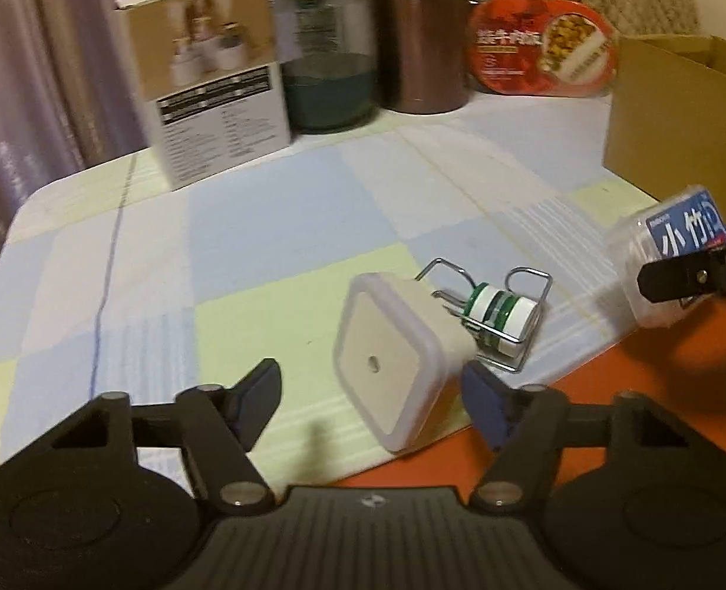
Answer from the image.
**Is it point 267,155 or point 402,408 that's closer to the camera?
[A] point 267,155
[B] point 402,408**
[B] point 402,408

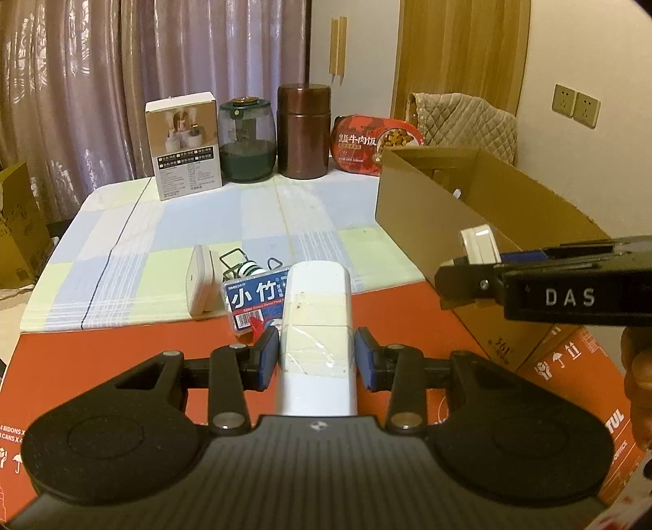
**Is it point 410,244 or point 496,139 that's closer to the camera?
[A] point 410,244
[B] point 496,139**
[A] point 410,244

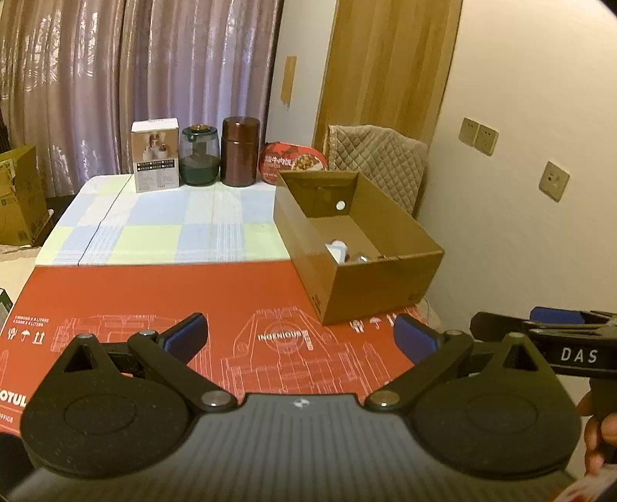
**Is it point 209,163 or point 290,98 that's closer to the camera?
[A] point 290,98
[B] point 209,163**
[B] point 209,163

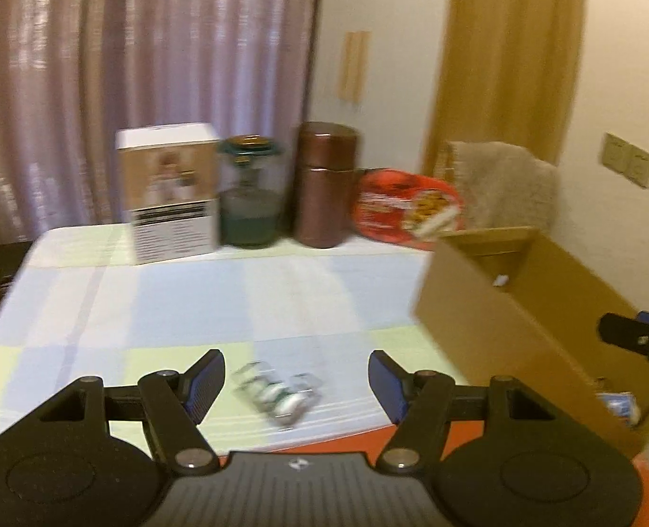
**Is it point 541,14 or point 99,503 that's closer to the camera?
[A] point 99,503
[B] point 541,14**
[A] point 99,503

